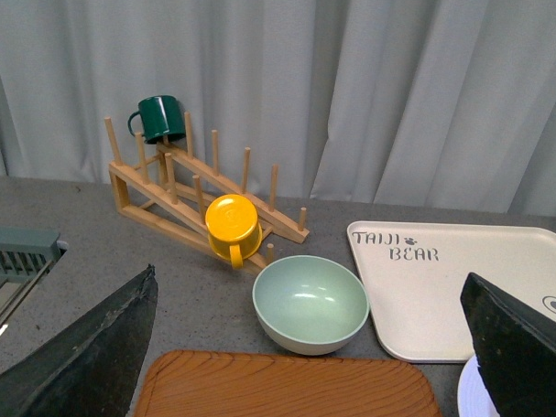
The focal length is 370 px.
Tell me how far into the scene pixel x=484, y=335 sits, measured from the camera. Answer: about 3.5 in
Tell me how far into the scene pixel x=459, y=177 sits, measured from the camera. Answer: about 27.3 in
Tell me how far into the scene the dark green mug located at x=159, y=118 sits, measured from the camera. Answer: about 24.1 in
Tell me how far into the scene pixel x=71, y=90 sits, measured from the camera. Answer: about 25.2 in
Tell me how far into the scene pixel x=517, y=8 sits, measured from the camera. Answer: about 21.5 in
